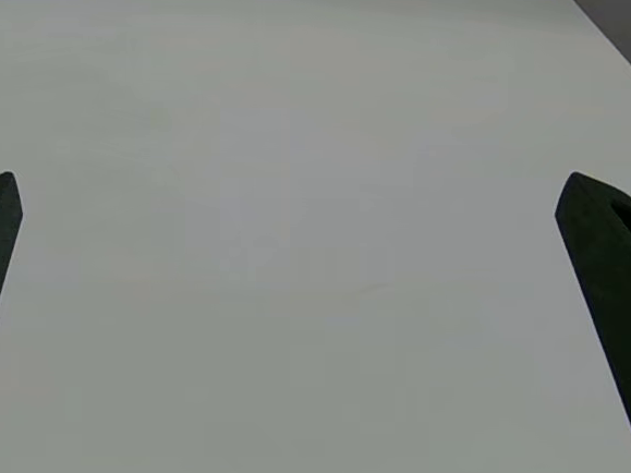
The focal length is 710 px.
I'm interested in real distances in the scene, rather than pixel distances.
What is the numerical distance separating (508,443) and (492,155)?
0.195 m

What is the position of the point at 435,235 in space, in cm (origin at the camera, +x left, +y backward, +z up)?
(-5.9, -36.9, 0.0)

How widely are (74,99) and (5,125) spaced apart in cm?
4.8

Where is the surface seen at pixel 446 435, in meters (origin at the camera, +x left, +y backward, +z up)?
(-0.050, -0.284, -0.077)

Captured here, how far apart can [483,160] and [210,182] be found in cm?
16.0

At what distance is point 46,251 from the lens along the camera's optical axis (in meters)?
0.326

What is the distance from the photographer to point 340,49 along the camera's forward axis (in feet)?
1.673

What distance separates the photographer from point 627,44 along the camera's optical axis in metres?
0.701

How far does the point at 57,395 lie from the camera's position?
0.272 meters

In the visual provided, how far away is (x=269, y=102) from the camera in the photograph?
0.444 metres

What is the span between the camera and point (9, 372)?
10.86 inches

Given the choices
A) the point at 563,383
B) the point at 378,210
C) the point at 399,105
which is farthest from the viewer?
the point at 399,105

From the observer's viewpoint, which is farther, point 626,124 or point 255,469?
point 626,124

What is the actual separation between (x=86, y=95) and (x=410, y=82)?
214 mm

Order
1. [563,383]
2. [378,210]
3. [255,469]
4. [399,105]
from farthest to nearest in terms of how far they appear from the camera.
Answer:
[399,105]
[378,210]
[563,383]
[255,469]

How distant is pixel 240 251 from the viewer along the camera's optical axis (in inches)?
13.50

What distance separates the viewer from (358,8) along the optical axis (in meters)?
0.566

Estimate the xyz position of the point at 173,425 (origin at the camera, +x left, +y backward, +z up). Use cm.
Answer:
(5.6, -27.0, -7.4)

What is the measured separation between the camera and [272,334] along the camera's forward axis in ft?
1.014

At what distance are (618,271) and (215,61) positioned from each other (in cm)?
40.2

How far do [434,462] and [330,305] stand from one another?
83 millimetres

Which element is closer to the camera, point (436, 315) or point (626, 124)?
point (436, 315)

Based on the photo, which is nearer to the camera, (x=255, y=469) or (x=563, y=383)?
(x=255, y=469)
